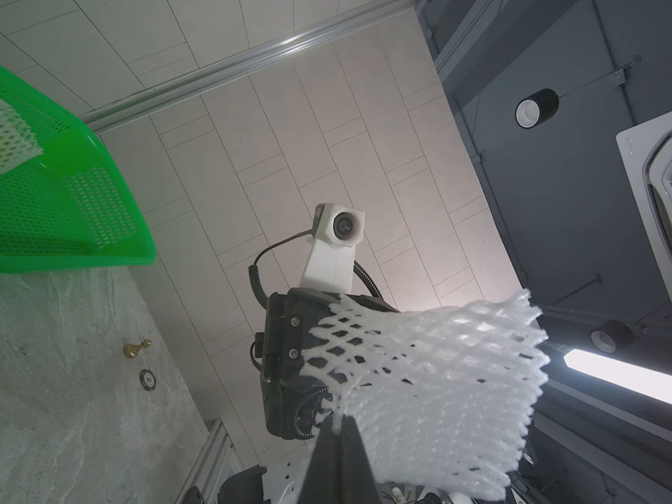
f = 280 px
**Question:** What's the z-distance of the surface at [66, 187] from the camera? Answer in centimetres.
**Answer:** 51.1 cm.

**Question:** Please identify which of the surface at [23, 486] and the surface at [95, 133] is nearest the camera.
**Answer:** Closer: the surface at [23, 486]

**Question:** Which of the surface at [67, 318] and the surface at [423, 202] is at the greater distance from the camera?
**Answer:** My answer is the surface at [423, 202].

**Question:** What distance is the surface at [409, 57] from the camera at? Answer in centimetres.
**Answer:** I'd estimate 76.3 cm.

